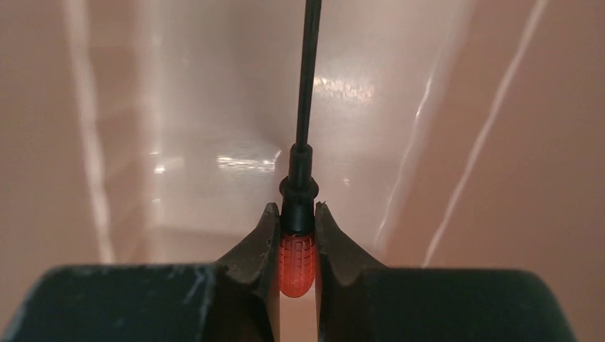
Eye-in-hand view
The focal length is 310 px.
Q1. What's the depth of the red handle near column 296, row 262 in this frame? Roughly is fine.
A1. 13 cm

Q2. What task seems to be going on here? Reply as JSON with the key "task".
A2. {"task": "gripping or picking up a long thin object by its end"}

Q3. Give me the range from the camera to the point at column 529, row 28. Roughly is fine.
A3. 13 cm

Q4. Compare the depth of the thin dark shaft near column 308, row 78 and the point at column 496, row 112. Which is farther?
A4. The point at column 496, row 112

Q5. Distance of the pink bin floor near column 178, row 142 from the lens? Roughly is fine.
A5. 18 cm

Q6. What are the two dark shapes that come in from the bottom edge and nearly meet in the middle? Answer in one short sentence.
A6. They are the fingers of the gripper.

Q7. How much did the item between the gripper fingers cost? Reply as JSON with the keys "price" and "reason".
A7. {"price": null, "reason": "The price can't be told from the photo."}

